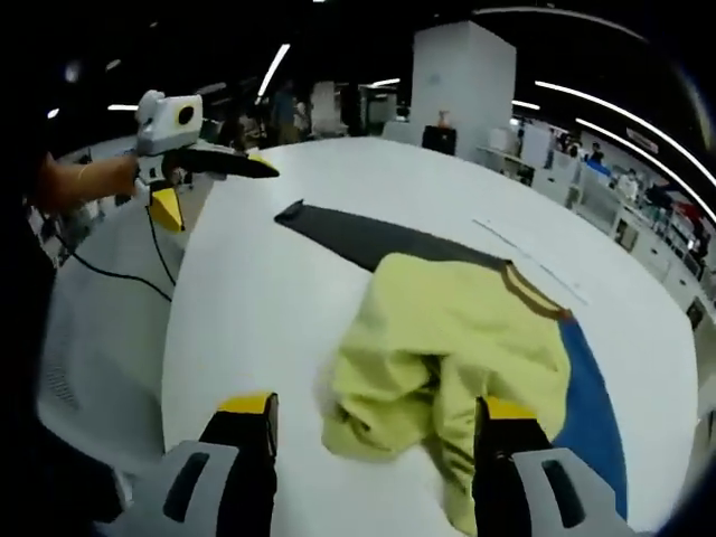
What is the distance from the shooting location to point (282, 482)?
12.5 centimetres

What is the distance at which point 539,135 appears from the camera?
57.91 inches

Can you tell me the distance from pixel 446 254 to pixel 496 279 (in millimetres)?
83

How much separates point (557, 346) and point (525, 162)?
94.24 inches

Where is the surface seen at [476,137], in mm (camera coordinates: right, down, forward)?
(1286, -1833, 2276)

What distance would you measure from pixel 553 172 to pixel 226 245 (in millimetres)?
2399

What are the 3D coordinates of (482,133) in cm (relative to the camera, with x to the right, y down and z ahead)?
(139.9, -191.7, 227.7)

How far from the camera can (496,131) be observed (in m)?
1.884

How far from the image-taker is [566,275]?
0.313 m

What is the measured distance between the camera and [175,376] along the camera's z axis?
18.1cm

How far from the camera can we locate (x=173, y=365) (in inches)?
7.48

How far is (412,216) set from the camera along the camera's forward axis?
429mm

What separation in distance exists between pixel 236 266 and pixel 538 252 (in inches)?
20.56

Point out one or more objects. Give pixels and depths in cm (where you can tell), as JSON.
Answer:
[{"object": "dark sleeve", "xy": [358, 235], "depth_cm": 37.5}, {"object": "blue sleeve", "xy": [587, 414]}, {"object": "thin pale strip", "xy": [538, 262], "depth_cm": 33.9}, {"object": "white pillar", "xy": [463, 79]}, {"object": "cable", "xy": [112, 274]}]

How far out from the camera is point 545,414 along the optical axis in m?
0.138

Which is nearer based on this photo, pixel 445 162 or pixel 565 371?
pixel 565 371

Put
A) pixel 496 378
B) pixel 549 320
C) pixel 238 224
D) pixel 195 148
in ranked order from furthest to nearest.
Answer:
pixel 238 224
pixel 549 320
pixel 195 148
pixel 496 378

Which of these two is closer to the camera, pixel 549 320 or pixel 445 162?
pixel 549 320
